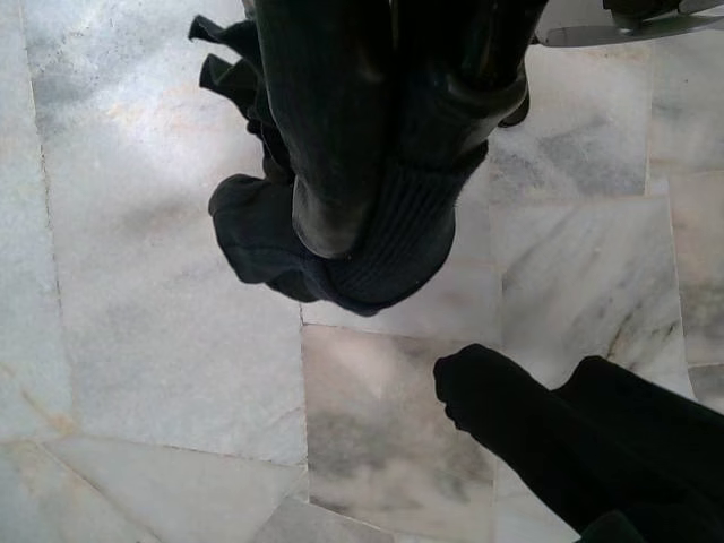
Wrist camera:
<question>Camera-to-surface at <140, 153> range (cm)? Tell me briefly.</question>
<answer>Approximately 57.3 cm.</answer>
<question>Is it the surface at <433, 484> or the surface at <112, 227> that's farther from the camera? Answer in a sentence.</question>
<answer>The surface at <433, 484> is farther.</answer>
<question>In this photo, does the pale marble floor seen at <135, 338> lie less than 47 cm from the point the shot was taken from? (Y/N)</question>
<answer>N</answer>
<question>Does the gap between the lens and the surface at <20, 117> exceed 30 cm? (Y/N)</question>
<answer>Y</answer>
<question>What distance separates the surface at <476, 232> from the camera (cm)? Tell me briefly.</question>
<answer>Looks like 64.7 cm.</answer>
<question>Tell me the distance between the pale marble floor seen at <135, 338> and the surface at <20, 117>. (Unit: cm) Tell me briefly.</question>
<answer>Just about 30.2 cm.</answer>
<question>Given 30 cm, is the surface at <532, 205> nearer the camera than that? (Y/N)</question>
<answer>N</answer>
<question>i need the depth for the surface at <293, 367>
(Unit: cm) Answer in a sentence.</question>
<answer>The depth is 63.8 cm.</answer>
